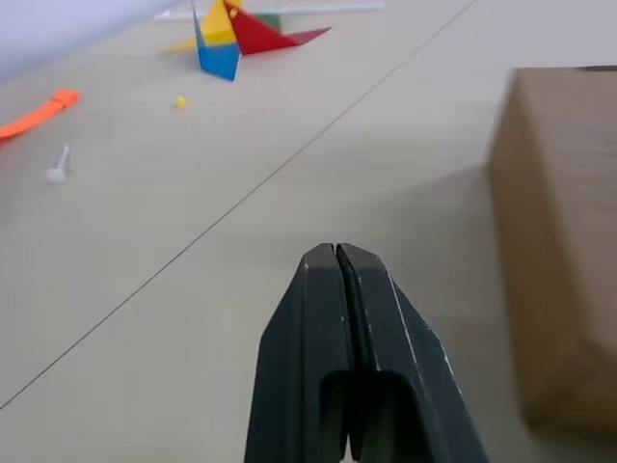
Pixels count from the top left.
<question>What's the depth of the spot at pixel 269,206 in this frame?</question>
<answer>Somewhere near 230 mm.</answer>
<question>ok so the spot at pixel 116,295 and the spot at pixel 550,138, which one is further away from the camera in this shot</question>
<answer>Looks like the spot at pixel 116,295.</answer>
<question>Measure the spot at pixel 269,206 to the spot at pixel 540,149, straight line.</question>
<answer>approx 143 mm</answer>
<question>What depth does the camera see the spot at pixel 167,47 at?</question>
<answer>Approximately 455 mm.</answer>
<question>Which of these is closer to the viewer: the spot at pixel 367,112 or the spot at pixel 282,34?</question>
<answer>The nearer one is the spot at pixel 367,112.</answer>
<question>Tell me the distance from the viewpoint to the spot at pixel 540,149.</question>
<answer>Looks like 142 mm.</answer>
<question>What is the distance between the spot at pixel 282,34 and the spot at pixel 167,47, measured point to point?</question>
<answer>About 144 mm.</answer>
